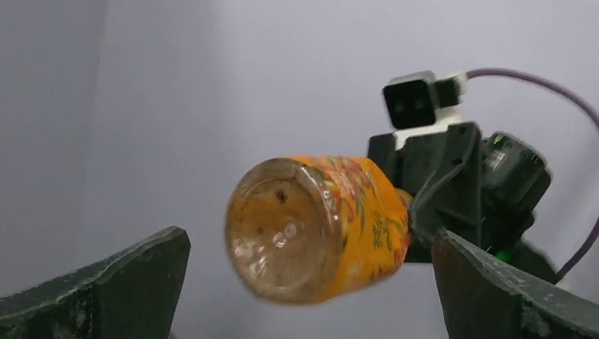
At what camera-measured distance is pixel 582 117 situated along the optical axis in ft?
2.24

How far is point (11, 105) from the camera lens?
72.8 centimetres

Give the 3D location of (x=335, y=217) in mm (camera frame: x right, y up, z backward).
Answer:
(15, -19, -168)

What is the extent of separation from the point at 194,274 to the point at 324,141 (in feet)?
1.25

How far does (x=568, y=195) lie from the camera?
0.70 meters

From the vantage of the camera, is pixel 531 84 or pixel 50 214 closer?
pixel 531 84

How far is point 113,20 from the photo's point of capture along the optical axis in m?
0.85

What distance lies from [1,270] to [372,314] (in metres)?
0.68

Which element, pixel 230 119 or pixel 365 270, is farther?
pixel 230 119

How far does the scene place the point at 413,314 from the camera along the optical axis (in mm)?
752

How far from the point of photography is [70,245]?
92.2cm

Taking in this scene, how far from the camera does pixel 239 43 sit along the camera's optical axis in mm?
797

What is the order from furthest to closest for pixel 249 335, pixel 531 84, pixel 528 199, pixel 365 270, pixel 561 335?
1. pixel 249 335
2. pixel 531 84
3. pixel 528 199
4. pixel 365 270
5. pixel 561 335

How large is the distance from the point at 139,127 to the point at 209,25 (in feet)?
0.80

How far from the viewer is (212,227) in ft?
2.76

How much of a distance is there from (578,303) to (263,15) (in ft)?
2.56

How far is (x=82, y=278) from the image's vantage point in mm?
97

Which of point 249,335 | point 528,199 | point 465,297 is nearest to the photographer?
point 465,297

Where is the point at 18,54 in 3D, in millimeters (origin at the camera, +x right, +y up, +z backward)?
(-453, 186, -717)

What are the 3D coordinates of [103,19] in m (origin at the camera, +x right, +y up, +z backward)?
(-0.382, 0.294, -0.862)

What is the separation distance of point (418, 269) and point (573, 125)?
361 mm

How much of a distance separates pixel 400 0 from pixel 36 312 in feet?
2.50

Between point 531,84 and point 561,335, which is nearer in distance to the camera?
point 561,335
